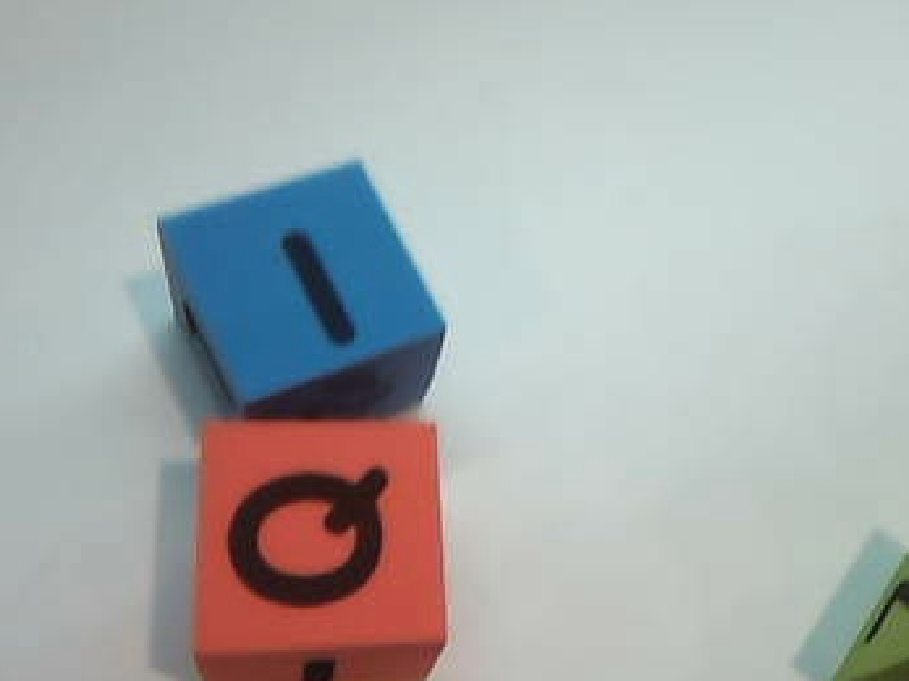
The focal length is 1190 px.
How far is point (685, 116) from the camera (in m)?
0.39
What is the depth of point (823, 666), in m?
0.32
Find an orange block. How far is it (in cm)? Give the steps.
Pixel: (318, 577)
Opposite edges: (198, 558), (441, 546)
Apparent size = sqrt((441 - 198)**2 + (558 - 546)**2) = 243 px
Physical size ~ 5.0 cm
Depth = focal length * physical size / apparent size = 1190 * 5.0 / 243 = 24.5 cm
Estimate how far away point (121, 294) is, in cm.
31.7
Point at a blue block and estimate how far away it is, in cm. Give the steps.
Pixel: (302, 297)
Opposite edges: (198, 338), (417, 275)
Apparent size = sqrt((417 - 198)**2 + (338 - 275)**2) = 228 px
Physical size ~ 5.2 cm
Depth = focal length * physical size / apparent size = 1190 * 5.2 / 228 = 27.1 cm
